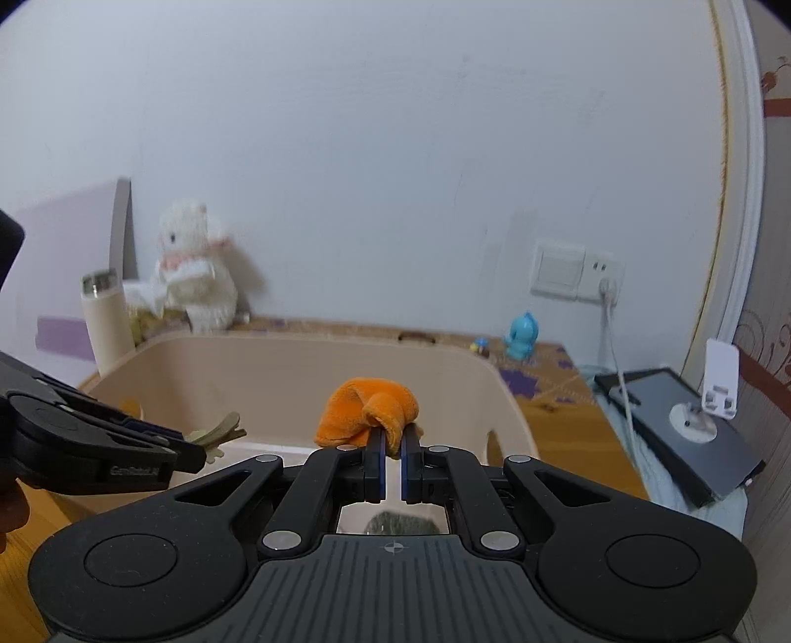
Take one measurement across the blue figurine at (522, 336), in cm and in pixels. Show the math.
Actual size ~ 7.3 cm
Opposite edges: (511, 358), (533, 316)
Apparent size = sqrt((533 - 511)**2 + (358 - 316)**2) = 47 px
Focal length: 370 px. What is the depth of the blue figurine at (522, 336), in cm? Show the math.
Depth = focal length * actual size / apparent size = 370 * 7.3 / 47 = 57.5 cm
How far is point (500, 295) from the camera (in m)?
0.598
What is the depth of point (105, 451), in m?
0.094
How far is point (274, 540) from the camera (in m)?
0.056
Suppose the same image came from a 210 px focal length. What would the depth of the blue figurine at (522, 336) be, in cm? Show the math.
Depth = focal length * actual size / apparent size = 210 * 7.3 / 47 = 32.6 cm
